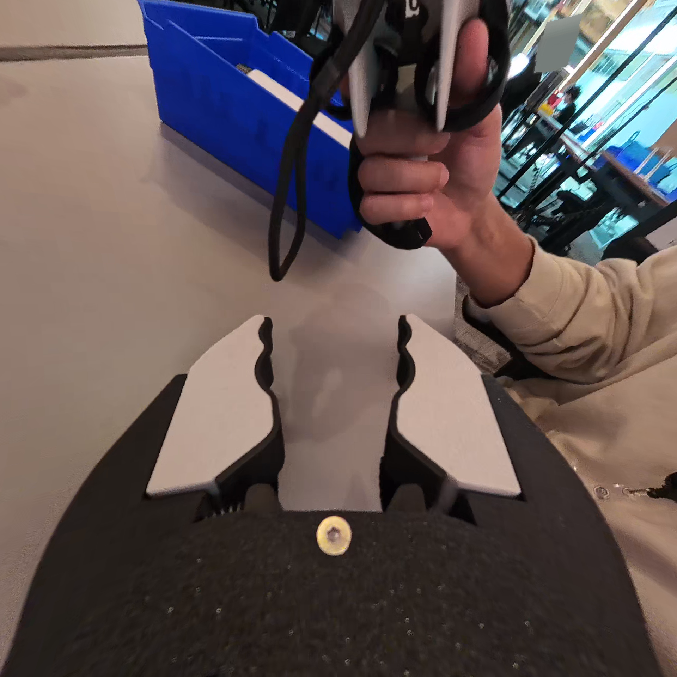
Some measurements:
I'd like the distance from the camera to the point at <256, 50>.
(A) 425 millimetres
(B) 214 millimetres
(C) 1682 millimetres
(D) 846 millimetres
A
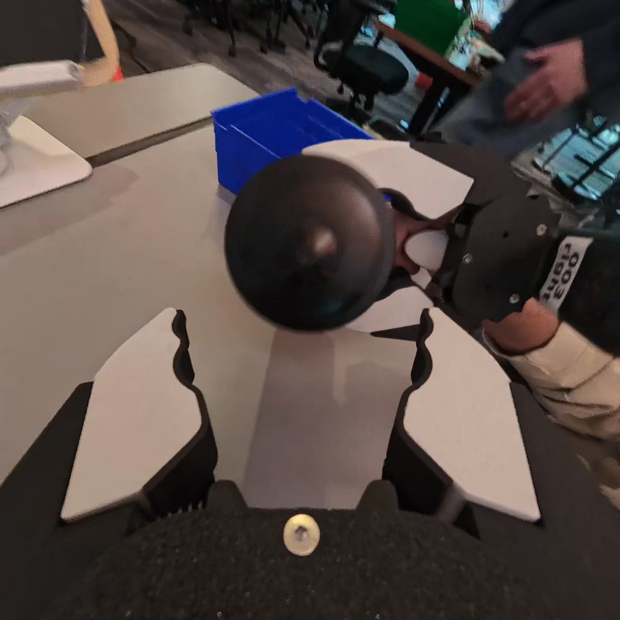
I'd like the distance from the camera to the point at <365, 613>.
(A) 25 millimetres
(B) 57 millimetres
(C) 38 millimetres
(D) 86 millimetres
C
